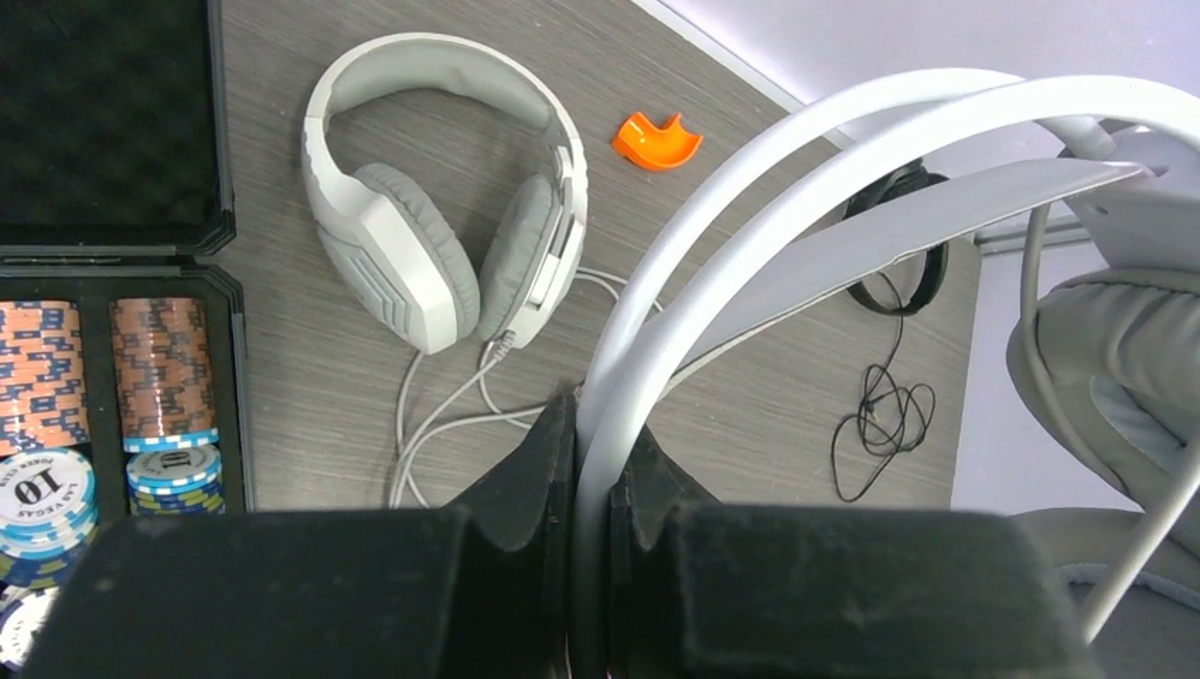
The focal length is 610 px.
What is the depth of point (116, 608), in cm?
3.1
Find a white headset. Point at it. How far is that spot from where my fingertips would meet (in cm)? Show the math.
Where the fingertips would meet: pixel (589, 416), depth ≈ 14.9 cm
White headset: pixel (389, 239), depth ≈ 32.7 cm
Ahead = object depth - fingertip depth = 32.7 - 14.9 = 17.8 cm
Right of the fingertips ≈ -11.0 cm
Down from the fingertips ≈ -7.3 cm
Straight-line distance = √(ahead² + right² + down²) = √(17.8² + (-11.0)² + (-7.3)²) = 22.2 cm
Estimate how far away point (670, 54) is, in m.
0.555
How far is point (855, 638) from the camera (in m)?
0.030
